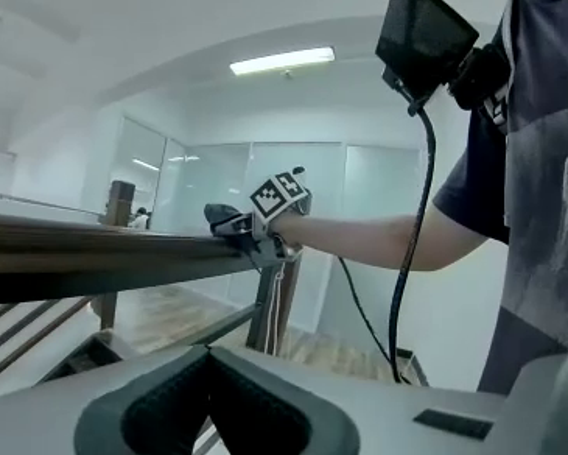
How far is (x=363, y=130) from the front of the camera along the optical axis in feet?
9.62

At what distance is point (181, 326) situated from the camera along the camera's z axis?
6.790ft

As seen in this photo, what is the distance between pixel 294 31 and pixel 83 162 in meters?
2.50

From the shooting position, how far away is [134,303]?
2.24 m

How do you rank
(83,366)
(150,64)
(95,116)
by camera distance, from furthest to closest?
1. (95,116)
2. (150,64)
3. (83,366)

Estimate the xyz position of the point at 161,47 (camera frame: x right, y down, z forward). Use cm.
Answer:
(-80.1, -136.2, 133.0)

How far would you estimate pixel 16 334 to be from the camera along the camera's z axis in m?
0.78

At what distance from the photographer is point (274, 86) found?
319.3cm

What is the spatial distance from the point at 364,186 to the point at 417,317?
162.6 cm

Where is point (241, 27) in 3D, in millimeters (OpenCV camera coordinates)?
(-161, -1165, 1135)

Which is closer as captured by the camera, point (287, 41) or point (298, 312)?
point (287, 41)

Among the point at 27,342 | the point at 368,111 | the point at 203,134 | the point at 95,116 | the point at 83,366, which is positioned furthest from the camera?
the point at 203,134

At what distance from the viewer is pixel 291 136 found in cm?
315.7

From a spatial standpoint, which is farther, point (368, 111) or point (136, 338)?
point (368, 111)

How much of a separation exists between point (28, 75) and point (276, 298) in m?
5.08

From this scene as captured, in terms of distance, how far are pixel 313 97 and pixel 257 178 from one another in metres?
1.34

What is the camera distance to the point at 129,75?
1.44 metres

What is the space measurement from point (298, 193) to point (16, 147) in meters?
6.47

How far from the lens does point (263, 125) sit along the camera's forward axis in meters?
3.25

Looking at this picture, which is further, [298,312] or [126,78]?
[298,312]

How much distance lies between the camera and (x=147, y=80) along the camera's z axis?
4.981 feet

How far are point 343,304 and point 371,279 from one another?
1.430 feet

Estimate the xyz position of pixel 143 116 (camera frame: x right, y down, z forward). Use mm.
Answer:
(-1869, -1630, 2732)
